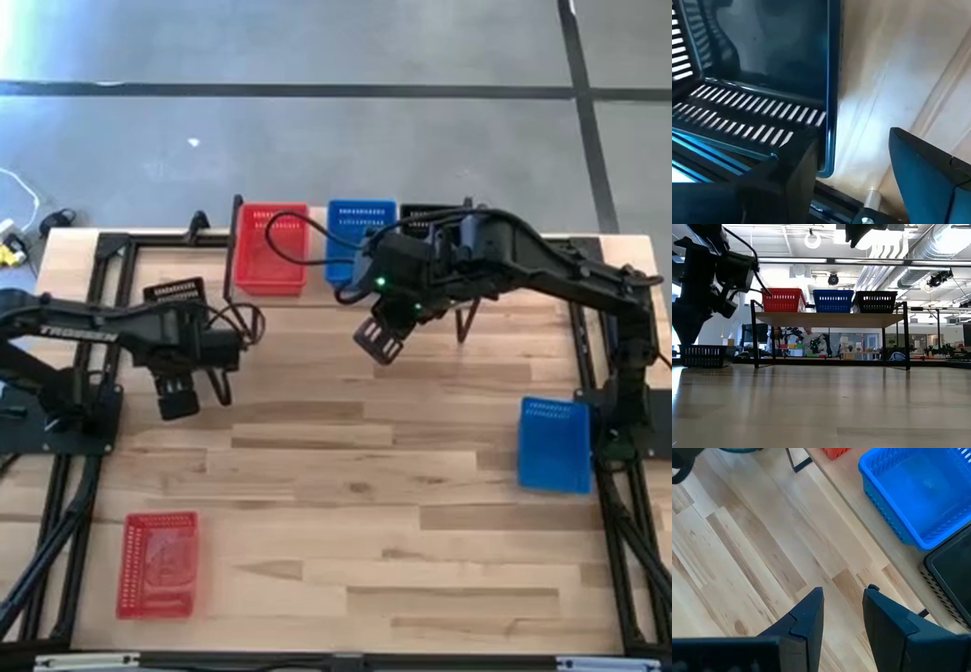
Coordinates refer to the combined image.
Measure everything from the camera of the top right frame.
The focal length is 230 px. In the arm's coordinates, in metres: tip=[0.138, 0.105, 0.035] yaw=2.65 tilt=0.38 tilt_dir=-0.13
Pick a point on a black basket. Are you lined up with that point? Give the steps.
Black basket: pixel (750, 40)
Going straight down, the gripper lands at: (880, 92)
Offset right in the picture: about -0.097 m
Offset up in the picture: about 0.029 m
Picture right, in the arm's axes = (cos(yaw), sin(yaw)) = (cos(2.65), sin(2.65)) = (-0.882, 0.472)
Picture up, in the arm's axes = (-sin(yaw), cos(yaw)) = (-0.472, -0.882)
Move = offset right * picture right + offset up * picture up = -0.097 * (-0.882, 0.472) + 0.029 * (-0.472, -0.882) = (0.072, -0.071) m
Target = tip + move = (0.138, 0.105) + (0.072, -0.071) = (0.210, 0.034) m
Length of the move = sqrt(0.072^2 + (-0.071)^2) = 0.101 m
Lined up (within 0.02 m)? 0.101 >= 0.02, so no
